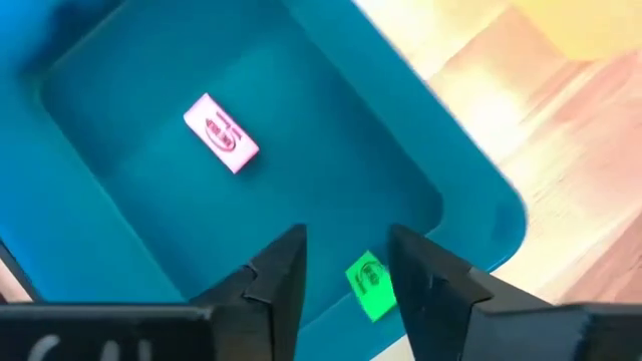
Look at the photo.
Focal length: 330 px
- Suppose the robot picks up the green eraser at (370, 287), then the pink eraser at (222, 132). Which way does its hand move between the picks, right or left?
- left
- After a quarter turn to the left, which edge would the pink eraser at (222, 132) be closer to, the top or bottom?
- bottom
